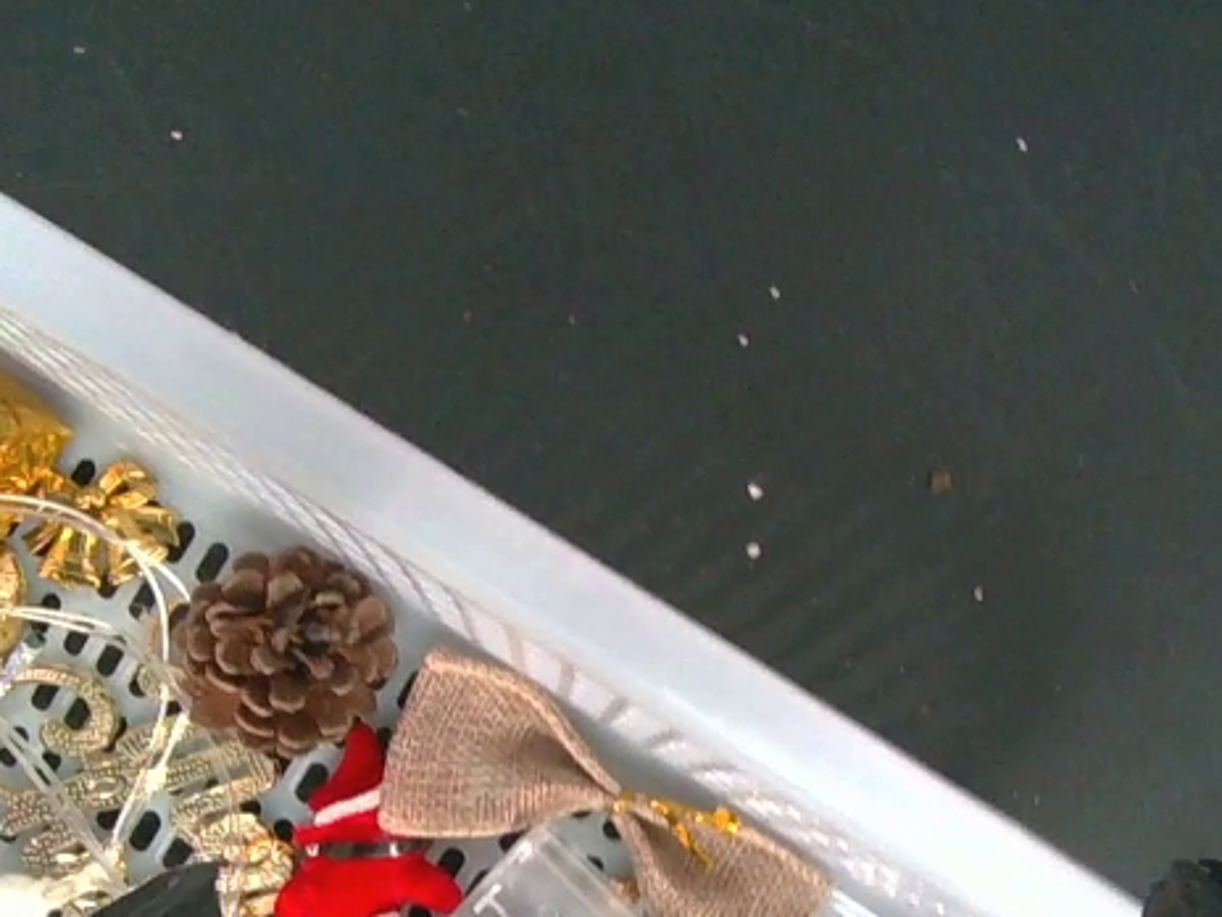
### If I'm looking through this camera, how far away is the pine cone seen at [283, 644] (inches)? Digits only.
8.1

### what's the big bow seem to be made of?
It looks like a coarse woven fabric such as burlap.

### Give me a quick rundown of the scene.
A light-colored plastic basket with a slotted bottom sits on a dark surface and fills the lower left of the view. It holds what look like holiday decorations, including shiny gold pieces, a pine cone, a bow and something red. The dark surface outside it is mostly bare apart from small specks.

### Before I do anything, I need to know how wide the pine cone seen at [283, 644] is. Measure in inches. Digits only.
1.7

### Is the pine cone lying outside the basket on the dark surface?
No, the pine cone is inside the basket.

